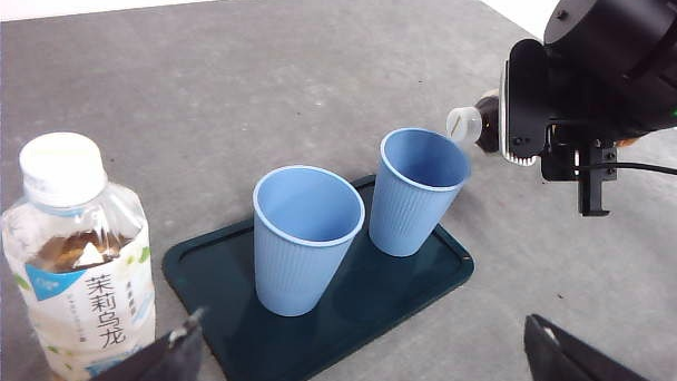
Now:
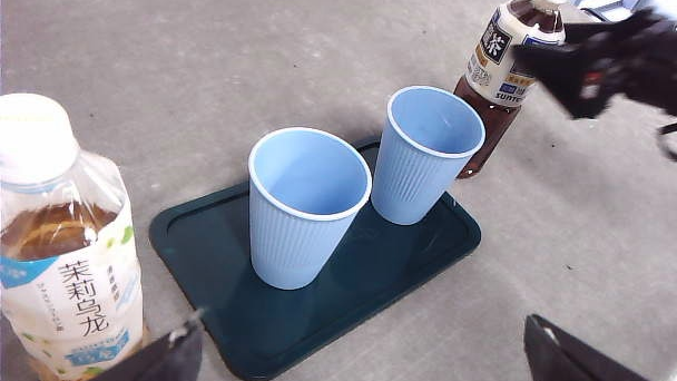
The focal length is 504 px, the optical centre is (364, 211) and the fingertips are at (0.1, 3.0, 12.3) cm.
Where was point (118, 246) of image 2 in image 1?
[137, 264]
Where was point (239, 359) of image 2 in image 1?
[243, 380]
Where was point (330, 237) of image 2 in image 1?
[328, 263]
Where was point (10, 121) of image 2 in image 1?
[51, 154]
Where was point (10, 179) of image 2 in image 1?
[47, 202]
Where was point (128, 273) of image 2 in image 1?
[144, 290]
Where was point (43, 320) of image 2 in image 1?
[69, 331]
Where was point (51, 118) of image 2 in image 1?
[85, 152]
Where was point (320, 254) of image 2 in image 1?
[319, 280]
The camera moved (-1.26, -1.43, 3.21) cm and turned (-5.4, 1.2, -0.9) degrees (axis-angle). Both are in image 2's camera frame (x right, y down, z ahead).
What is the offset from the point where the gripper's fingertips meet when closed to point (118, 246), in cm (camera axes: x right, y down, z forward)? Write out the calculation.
Match in image 1: (137, 264)
Lens distortion: small
Corrected for the turn = (137, 264) rotated by (5.4, -1.2, 0.9) degrees = (125, 213)
Disparity in y = 213 − 246 = -33 px
Pixels from centre = 213 − 211 = 2 px
Depth = (focal length × move down − pixels from centre × move ahead) ÷ disparity = (504 × (-1.43) − 2 × 3.21) ÷ (-33) = (-720.72 − 6.42) ÷ (-33) = -727.14 ÷ (-33) = 22.0 cm
Right of the camera = (x − centre x) × depth ÷ focal length = (118 − 364) × 22.0 ÷ 504 = -10.7 cm
Down from the camera = (y − centre y) × depth ÷ focal length = (246 − 211) × 22.0 ÷ 504 = 1.5 cm
Offset = (right, down, depth) − fingertips = (-10.7, 1.5, 22.0) − (0.1, 3.0, 12.3) = (-10.8, -1.5, 9.7) cm
Would the fingertips close on that exact spot? no
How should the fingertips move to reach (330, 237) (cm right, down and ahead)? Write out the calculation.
Match in image 1: (328, 263)
Lens distortion: small
Corrected for the turn = (328, 263) rotated by (5.4, -1.2, 0.9) degrees = (317, 215)
Disparity in y = 215 − 237 = -22 px
Pixels from centre = 215 − 211 = 4 px
Depth = (focal length × move down − pixels from centre × move ahead) ÷ disparity = (504 × (-1.43) − 4 × 3.21) ÷ (-22) = (-720.72 − 12.84) ÷ (-22) = -733.56 ÷ (-22) = 33.3 cm
Right of the camera = (x − centre x) × depth ÷ focal length = (330 − 364) × 33.3 ÷ 504 = -2.2 cm
Down from the camera = (y − centre y) × depth ÷ focal length = (237 − 211) × 33.3 ÷ 504 = 1.7 cm
Offset = (right, down, depth) − fingertips = (-2.2, 1.7, 33.3) − (0.1, 3.0, 12.3) = (-2.3, -1.3, 21.0) cm
Would the fingertips close on that exact spot? no
